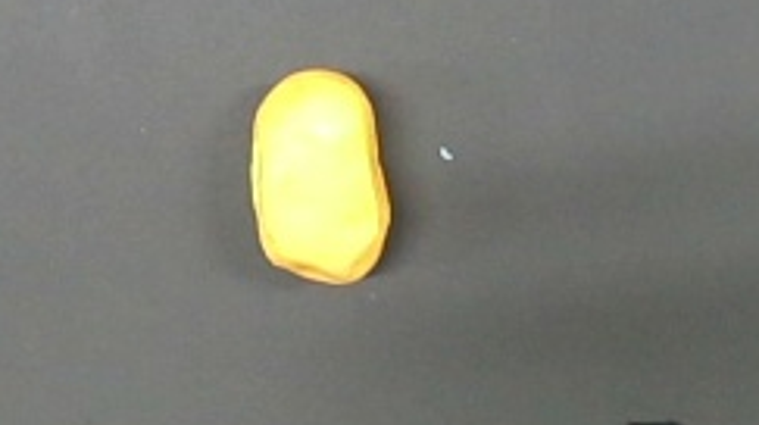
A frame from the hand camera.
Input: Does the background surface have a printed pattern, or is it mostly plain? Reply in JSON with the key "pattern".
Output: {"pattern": "mostly plain"}
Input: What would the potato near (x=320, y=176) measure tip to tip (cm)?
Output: 9.2 centimetres
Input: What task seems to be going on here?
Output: Probably picking up a single object
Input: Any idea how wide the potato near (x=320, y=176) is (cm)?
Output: 5.7 centimetres
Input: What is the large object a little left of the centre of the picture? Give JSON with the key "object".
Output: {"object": "yellow, rounded, potato-like item"}
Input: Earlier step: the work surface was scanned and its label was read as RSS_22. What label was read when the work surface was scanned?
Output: The label was read as RSS_22.
